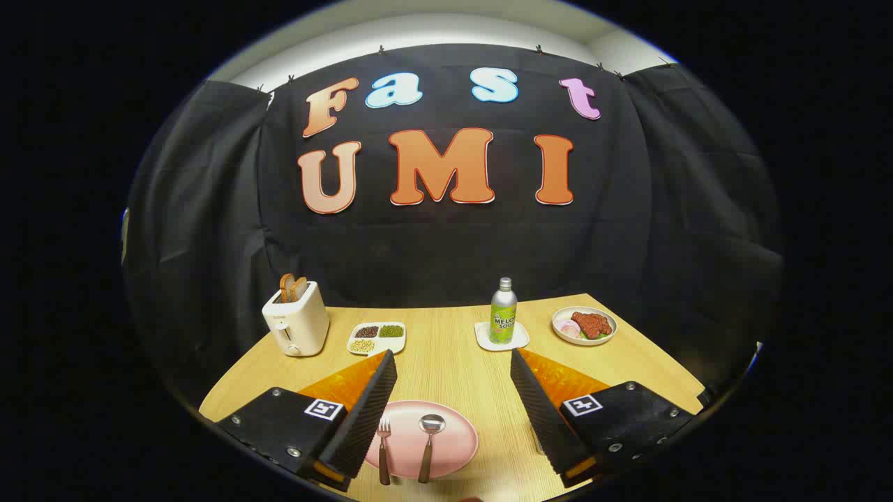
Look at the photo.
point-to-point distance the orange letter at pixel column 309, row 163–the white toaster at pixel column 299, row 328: 71 cm
